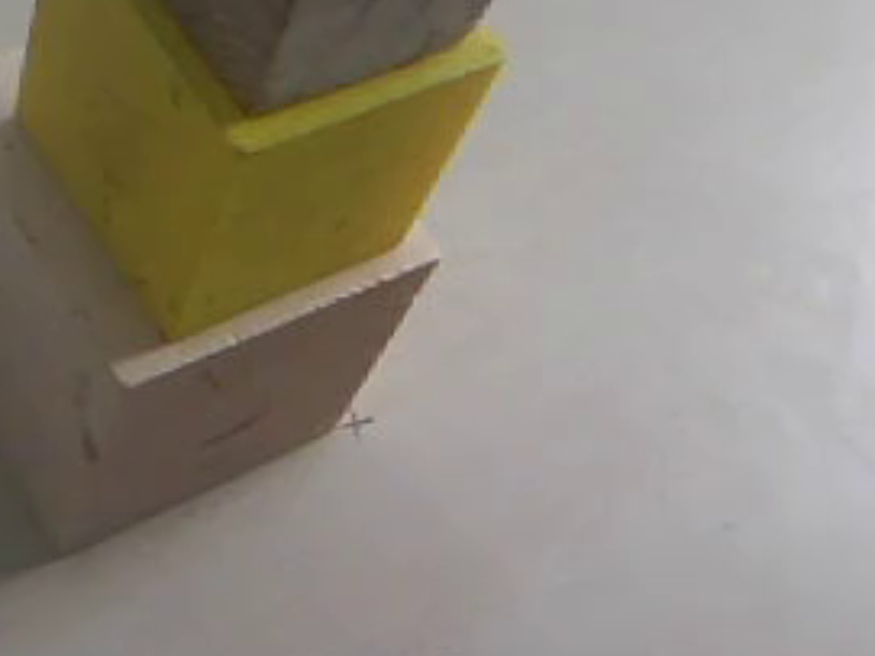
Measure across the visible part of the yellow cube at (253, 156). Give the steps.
Real size ≈ 8.1 cm
Opposite edges: (24, 73), (418, 216)
Size in the image = √((418 − 24)² + (216 − 73)²) = 419 px
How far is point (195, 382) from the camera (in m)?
0.315
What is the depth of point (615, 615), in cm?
39.9
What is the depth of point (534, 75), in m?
0.489
